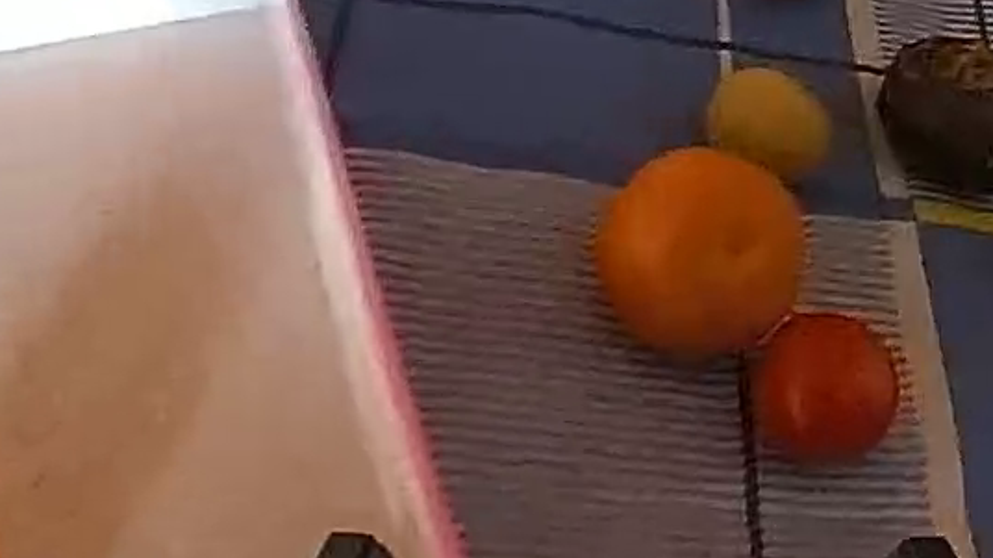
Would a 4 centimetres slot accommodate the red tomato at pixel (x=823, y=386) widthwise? yes
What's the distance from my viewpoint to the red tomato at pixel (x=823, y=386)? 213 millimetres
